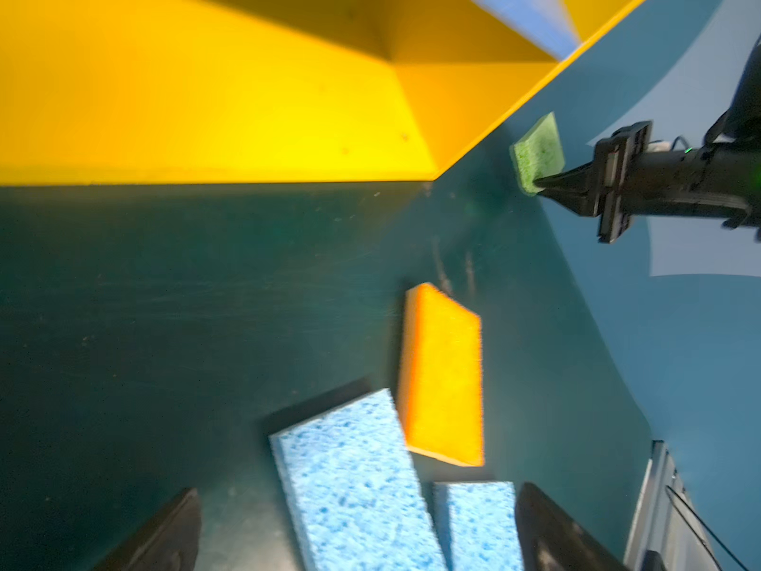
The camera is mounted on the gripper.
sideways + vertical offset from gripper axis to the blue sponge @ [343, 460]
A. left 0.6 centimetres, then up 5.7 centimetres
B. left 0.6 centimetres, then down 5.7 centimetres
B. left 0.6 centimetres, then down 5.7 centimetres

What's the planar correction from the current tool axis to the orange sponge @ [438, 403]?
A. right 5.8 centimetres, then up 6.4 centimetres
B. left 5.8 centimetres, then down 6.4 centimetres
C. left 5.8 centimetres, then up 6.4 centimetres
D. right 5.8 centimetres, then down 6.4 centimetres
D. right 5.8 centimetres, then down 6.4 centimetres

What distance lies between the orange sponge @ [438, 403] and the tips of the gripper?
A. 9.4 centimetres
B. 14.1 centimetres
B. 14.1 centimetres

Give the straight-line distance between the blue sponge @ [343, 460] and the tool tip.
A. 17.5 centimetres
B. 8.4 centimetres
B. 8.4 centimetres

